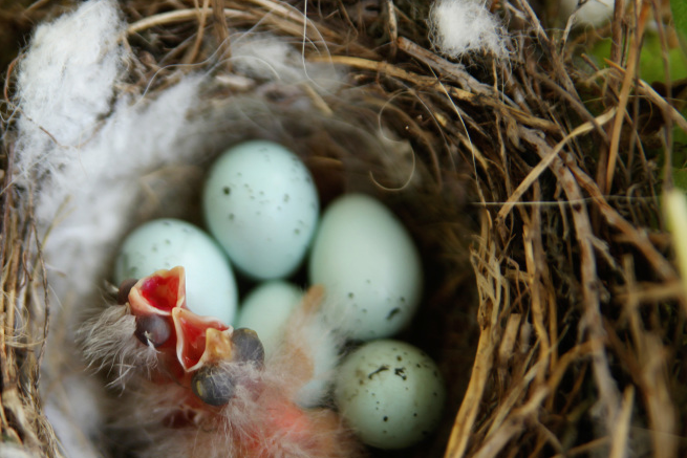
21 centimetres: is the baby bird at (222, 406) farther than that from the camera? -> no
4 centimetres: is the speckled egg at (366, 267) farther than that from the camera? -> yes
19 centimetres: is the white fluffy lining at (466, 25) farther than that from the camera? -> no
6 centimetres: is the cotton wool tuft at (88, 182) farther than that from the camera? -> yes
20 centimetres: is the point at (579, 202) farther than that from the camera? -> no
